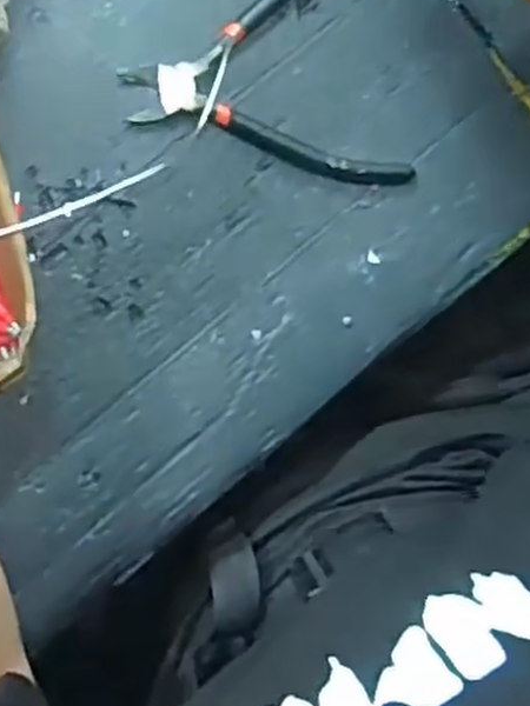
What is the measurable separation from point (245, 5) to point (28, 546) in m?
0.286

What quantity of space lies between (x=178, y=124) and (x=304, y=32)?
0.086m

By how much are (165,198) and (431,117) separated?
0.484 feet

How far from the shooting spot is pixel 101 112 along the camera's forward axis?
0.422 metres

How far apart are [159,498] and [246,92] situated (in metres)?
0.206

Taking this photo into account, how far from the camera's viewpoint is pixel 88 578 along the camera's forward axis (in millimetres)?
431

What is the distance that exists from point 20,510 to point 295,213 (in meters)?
0.199

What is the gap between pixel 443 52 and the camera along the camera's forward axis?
0.471 metres

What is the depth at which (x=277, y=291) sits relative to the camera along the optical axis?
450 millimetres

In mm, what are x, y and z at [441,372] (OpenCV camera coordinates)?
(99, 9, 536)

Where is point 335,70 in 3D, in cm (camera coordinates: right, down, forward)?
(3.6, -14.7, 45.6)

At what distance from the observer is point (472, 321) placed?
1.754 feet

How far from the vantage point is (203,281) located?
441 mm

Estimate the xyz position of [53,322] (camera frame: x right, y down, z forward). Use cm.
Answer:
(-10.2, -1.5, 42.2)

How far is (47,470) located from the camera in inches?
16.77

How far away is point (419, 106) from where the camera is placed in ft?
1.529

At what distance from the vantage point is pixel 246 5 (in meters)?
0.434

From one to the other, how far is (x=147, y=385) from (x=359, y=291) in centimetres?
11.8
